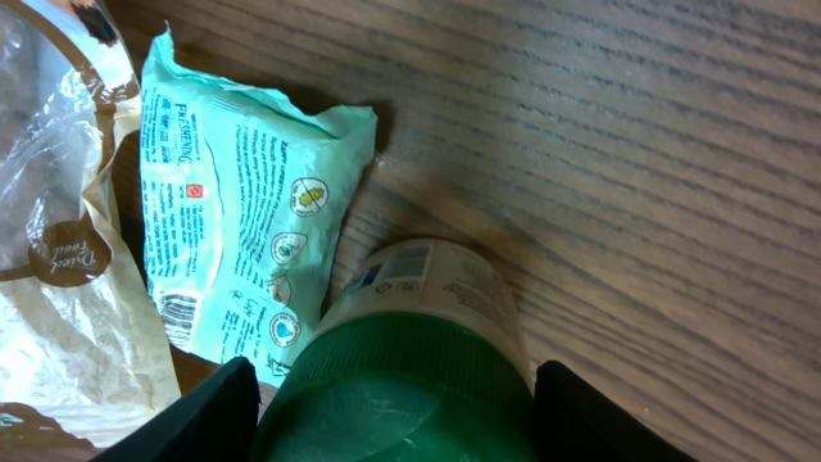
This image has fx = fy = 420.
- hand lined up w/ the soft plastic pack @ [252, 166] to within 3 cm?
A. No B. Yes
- A
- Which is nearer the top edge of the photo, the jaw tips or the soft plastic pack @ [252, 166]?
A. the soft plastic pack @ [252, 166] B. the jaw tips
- A
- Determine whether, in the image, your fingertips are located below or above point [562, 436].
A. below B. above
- B
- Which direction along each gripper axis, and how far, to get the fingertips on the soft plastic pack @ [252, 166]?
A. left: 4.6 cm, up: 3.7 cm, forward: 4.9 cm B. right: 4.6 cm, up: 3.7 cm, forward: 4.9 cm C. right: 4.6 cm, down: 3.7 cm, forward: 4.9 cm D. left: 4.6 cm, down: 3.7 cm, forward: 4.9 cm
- A
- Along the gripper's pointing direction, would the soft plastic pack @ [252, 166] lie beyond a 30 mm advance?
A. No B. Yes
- B
